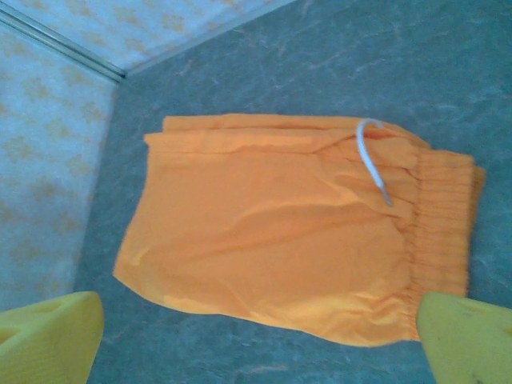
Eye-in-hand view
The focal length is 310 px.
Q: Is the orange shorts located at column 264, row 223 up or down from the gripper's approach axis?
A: down
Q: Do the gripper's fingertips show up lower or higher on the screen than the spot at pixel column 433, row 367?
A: higher
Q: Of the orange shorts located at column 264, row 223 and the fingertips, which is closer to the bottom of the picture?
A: the fingertips
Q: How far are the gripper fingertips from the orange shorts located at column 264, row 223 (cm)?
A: 27.8
